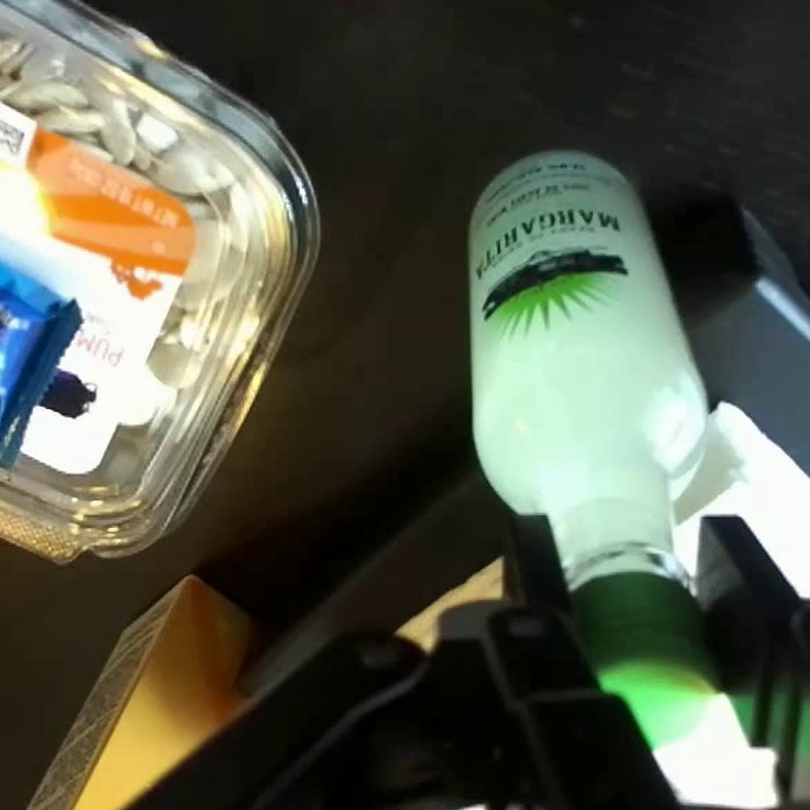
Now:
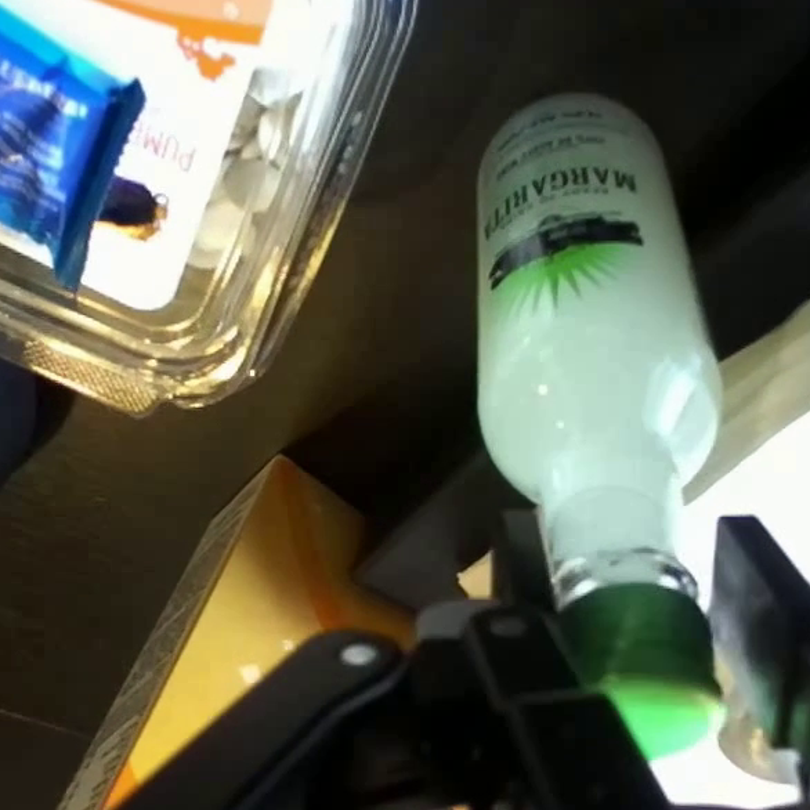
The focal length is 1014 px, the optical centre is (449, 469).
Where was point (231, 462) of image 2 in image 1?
[143, 578]
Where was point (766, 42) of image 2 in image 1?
hidden
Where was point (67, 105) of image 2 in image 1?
[11, 321]
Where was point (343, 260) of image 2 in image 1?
[253, 410]
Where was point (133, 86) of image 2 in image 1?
[71, 305]
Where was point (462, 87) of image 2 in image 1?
[363, 277]
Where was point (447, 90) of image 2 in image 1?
[349, 278]
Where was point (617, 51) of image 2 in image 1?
hidden
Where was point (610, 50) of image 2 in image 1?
hidden
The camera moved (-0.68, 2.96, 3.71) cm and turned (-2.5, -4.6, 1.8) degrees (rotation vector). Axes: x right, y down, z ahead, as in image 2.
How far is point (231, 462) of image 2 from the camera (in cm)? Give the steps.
Match in image 1: (143, 578)
Lens distortion: small
Without the rotation = (143, 578) rotated by (2.5, 4.6, -1.8) degrees = (234, 540)
Disparity in y = 540 − 462 = 78 px
Pixels from centre = 540 − 469 = 71 px
Depth = (focal length × move down − pixels from centre × move ahead) ÷ disparity = (1014 × 2.96 − 71 × 3.71) ÷ 78 = (3001.44 − 263.41) ÷ 78 = 2738.03 ÷ 78 = 35.1 cm
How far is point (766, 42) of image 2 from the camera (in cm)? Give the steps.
Match in image 1: hidden, so can't triangulate
Depth ≈ 24.8 cm
